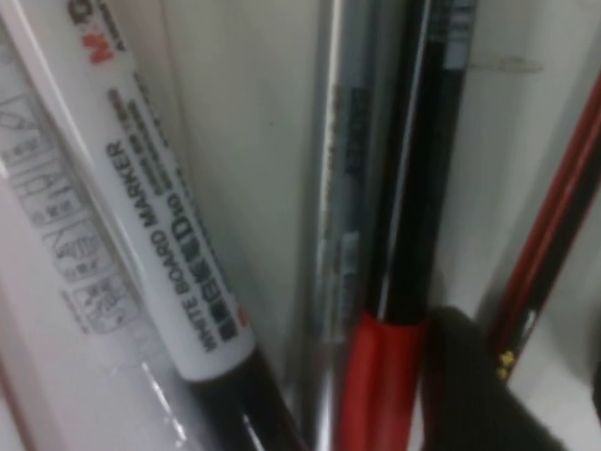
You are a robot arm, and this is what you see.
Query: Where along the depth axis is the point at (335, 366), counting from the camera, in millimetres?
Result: 114 millimetres.
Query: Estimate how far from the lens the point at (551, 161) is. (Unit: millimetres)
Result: The depth is 112 millimetres.
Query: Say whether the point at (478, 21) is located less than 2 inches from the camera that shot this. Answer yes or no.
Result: No
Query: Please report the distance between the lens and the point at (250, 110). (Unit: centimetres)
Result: About 10.4 centimetres from the camera.
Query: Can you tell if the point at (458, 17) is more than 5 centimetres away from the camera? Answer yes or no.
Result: Yes
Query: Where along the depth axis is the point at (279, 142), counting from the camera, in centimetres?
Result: The point at (279, 142) sits about 10.6 centimetres away.
